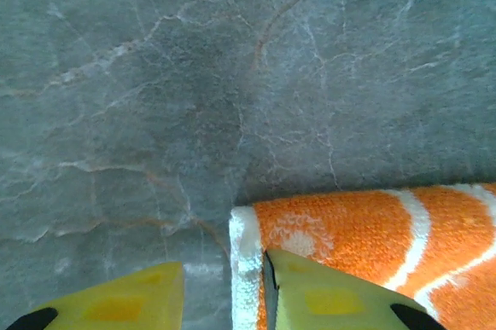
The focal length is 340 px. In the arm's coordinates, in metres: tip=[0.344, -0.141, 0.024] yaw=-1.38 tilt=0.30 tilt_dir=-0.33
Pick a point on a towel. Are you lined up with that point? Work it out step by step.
Towel: at (423, 241)
Going straight down, the gripper lands at: (217, 245)
Gap right in the picture ≈ 0.058 m
Gap up in the picture ≈ 0.004 m
Picture right, in the arm's axes = (cos(yaw), sin(yaw)) = (cos(-1.38), sin(-1.38)) = (0.190, -0.982)
Picture up, in the arm's axes = (-sin(yaw), cos(yaw)) = (0.982, 0.190)
Move = gap right × picture right + gap up × picture up = 0.058 × (0.190, -0.982) + 0.004 × (0.982, 0.190) = (0.015, -0.056) m
Target = tip + move = (0.344, -0.141) + (0.015, -0.056) = (0.359, -0.197) m
Length of the move = √(0.015² + (-0.056)²) = 0.058 m
Lined up (within 0.02 m)? 0.058 ≥ 0.02, so no
